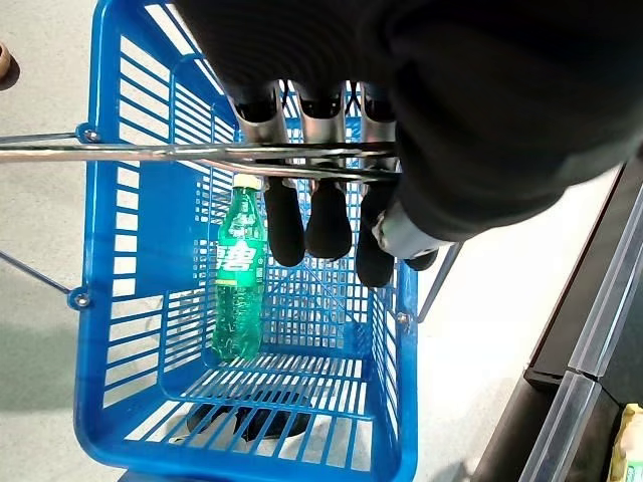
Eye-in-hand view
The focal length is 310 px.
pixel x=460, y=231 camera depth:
7.8 centimetres.
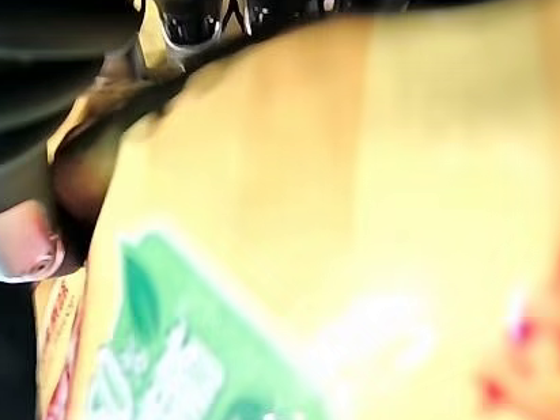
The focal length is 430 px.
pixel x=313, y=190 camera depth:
8.1 centimetres.
